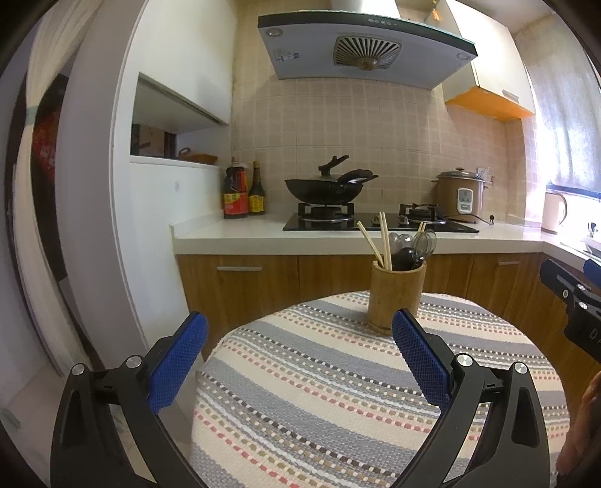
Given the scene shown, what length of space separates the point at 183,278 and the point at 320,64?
1167 millimetres

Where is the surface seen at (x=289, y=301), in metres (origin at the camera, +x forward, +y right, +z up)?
(0.705, -0.034, -0.162)

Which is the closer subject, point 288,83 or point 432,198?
point 288,83

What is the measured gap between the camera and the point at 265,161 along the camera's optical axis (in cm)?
115.3

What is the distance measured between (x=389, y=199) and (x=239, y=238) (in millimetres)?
866

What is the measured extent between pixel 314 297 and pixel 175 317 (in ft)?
1.50

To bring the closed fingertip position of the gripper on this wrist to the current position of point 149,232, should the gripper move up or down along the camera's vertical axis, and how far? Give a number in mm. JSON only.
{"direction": "up", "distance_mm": 80}

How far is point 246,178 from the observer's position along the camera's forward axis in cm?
113.0

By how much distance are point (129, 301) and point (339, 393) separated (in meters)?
0.51

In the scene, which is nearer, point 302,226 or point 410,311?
point 410,311

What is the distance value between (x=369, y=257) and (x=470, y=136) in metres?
1.18

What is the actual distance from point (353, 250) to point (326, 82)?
3.238ft

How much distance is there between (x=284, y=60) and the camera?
0.82 m

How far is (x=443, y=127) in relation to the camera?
40.36 inches

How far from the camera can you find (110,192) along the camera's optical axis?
14.97 inches

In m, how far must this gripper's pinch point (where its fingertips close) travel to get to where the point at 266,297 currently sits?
0.60

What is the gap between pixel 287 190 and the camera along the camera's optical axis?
1.19 m

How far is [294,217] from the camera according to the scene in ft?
3.14

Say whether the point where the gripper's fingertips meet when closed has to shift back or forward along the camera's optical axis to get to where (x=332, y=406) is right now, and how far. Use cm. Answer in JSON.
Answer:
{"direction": "forward", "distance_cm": 11.0}

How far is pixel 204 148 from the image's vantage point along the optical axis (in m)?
1.12

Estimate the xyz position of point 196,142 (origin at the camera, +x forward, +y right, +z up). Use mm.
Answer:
(1109, -585, 601)

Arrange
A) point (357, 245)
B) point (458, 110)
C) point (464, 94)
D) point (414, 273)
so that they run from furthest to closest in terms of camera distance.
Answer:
1. point (458, 110)
2. point (464, 94)
3. point (357, 245)
4. point (414, 273)

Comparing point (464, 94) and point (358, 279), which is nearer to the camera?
point (358, 279)

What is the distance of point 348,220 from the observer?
2.876 ft

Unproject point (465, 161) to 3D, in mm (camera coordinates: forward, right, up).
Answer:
(1063, 1000, 528)

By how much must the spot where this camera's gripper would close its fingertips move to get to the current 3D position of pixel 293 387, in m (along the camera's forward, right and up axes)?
(0.143, -0.009, -0.154)

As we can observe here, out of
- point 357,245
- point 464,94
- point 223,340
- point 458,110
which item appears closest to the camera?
point 223,340
